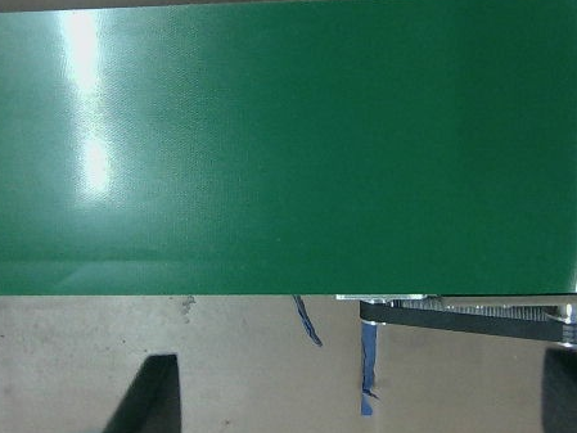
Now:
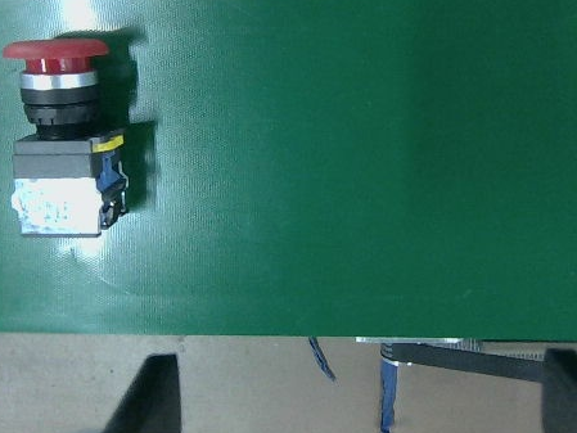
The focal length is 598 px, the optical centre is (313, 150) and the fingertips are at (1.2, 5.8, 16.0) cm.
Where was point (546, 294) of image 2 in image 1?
[497, 256]
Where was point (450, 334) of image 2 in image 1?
[416, 291]
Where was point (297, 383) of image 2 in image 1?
[288, 349]
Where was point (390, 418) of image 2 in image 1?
[370, 379]
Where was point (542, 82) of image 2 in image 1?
[488, 79]
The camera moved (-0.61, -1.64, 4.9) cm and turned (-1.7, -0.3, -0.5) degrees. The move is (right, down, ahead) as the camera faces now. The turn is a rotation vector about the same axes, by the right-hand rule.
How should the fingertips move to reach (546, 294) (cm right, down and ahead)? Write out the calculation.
Same point in image 1: (497, 256)
Lens distortion: small
Without the rotation = (497, 256) rotated by (1.7, 0.3, 0.5) degrees = (499, 240)
Disparity in y = 240 - 294 = -54 px
Pixels from centre = 240 - 150 = 90 px
Depth = (focal length · move down - pixels from centre · move ahead) / disparity = (598 · (-1.64) - 90 · 4.9) / (-54) = (-980.72 - 441) / (-54) = -1421.72 / (-54) = 26.3 cm
Right of the camera = (x - centre x) · depth / focal length = (546 - 313) · 26.3 / 598 = 10.2 cm
Down from the camera = (y - centre y) · depth / focal length = (294 - 150) · 26.3 / 598 = 6.3 cm
From the fingertips = (right, down, depth) - fingertips = (10.2, 6.3, 26.3) - (1.2, 5.8, 16.0) = (9.0, 0.5, 10.3) cm
Between the fingers? no
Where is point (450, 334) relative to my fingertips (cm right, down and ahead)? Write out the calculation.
Same point in image 1: (416, 291)
Lens distortion: small
Without the rotation = (416, 291) rotated by (1.7, 0.3, 0.5) degrees = (417, 273)
Disparity in y = 273 - 334 = -61 px
Pixels from centre = 273 - 150 = 123 px
Depth = (focal length · move down - pixels from centre · move ahead) / disparity = (598 · (-1.64) - 123 · 4.9) / (-61) = (-980.72 - 602.7) / (-61) = -1583.42 / (-61) = 26.0 cm
Right of the camera = (x - centre x) · depth / focal length = (450 - 313) · 26.0 / 598 = 6.0 cm
Down from the camera = (y - centre y) · depth / focal length = (334 - 150) · 26.0 / 598 = 8.0 cm
From the fingertips = (right, down, depth) - fingertips = (6.0, 8.0, 26.0) - (1.2, 5.8, 16.0) = (4.8, 2.2, 10.0) cm
Between the fingers? no
